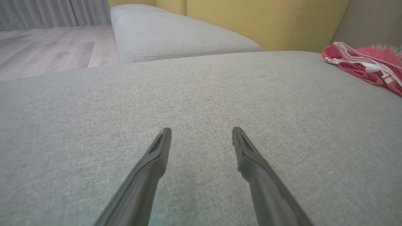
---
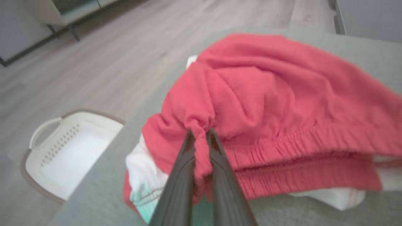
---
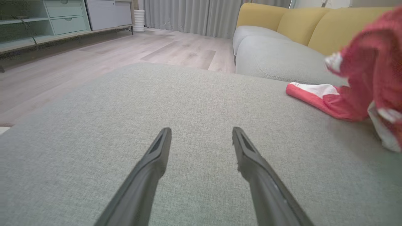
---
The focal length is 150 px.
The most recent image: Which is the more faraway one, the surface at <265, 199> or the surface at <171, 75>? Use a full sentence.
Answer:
Of the surface at <265, 199> and the surface at <171, 75>, the camera is farther from the surface at <171, 75>.
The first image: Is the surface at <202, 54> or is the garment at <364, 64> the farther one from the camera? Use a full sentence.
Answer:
Of the surface at <202, 54> and the garment at <364, 64>, the more distant from the viewpoint is the surface at <202, 54>.
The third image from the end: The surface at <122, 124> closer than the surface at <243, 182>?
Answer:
no
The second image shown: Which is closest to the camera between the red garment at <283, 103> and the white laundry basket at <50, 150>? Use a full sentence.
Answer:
Between the red garment at <283, 103> and the white laundry basket at <50, 150>, the one more in the foreground is the red garment.
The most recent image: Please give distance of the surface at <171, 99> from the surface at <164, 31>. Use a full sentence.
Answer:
Measured in 3D, the distance from the surface at <171, 99> to the surface at <164, 31> is 356.3 cm.
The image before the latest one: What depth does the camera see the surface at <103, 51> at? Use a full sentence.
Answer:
Along the camera's viewing axis, the surface at <103, 51> is 105.7 cm out.
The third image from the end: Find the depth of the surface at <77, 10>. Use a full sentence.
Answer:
The surface at <77, 10> appears at a camera distance of 247.5 cm.
